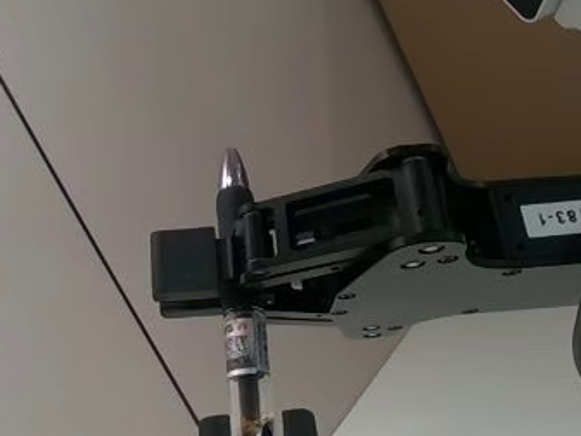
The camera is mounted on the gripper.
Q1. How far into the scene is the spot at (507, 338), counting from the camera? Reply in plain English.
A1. The z-distance from the camera to the spot at (507, 338) is 28.0 in.

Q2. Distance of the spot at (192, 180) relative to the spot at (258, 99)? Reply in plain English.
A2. distance from the spot at (258, 99) to the spot at (192, 180) is roughly 5.7 in

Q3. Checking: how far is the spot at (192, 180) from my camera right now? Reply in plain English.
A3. From where the picture was taken, the spot at (192, 180) is about 25.7 in away.

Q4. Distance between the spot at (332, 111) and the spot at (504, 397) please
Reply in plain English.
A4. Measured point to point, the spot at (332, 111) and the spot at (504, 397) are 15.3 in apart.

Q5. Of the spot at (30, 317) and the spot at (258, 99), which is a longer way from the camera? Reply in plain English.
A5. Seen from the camera, of the spot at (30, 317) and the spot at (258, 99) the further one is the spot at (258, 99).

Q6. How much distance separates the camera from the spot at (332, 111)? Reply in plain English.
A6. The distance between the camera and the spot at (332, 111) comes out to 33.2 in.

